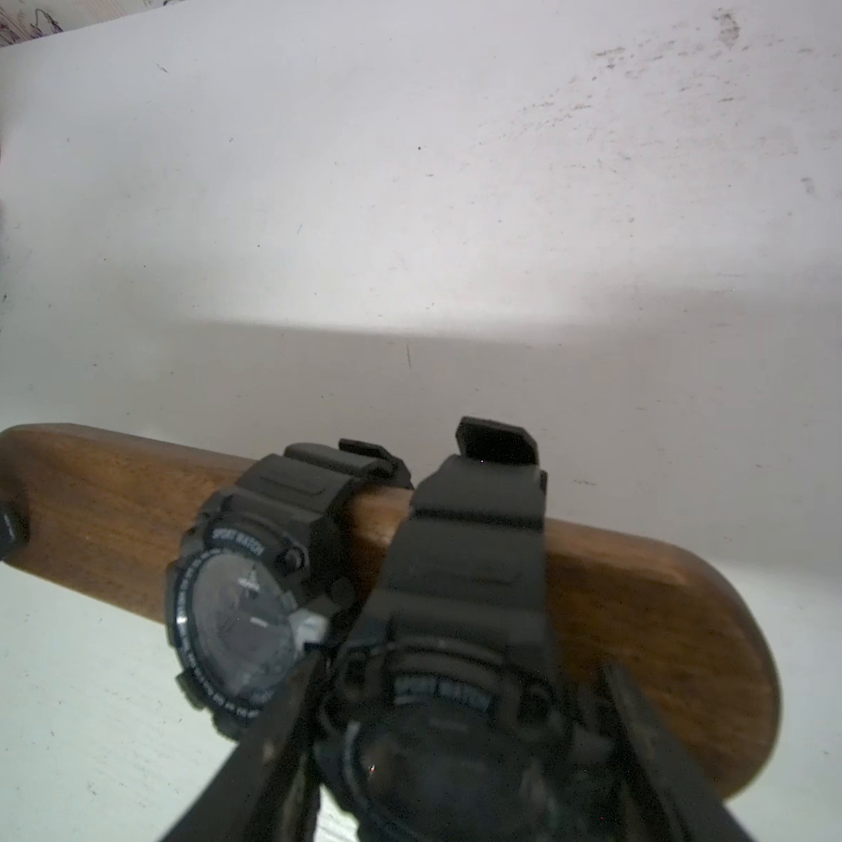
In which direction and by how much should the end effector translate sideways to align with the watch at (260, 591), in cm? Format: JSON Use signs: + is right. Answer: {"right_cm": -4.5}
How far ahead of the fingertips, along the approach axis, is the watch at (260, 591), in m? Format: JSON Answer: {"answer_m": 0.015}
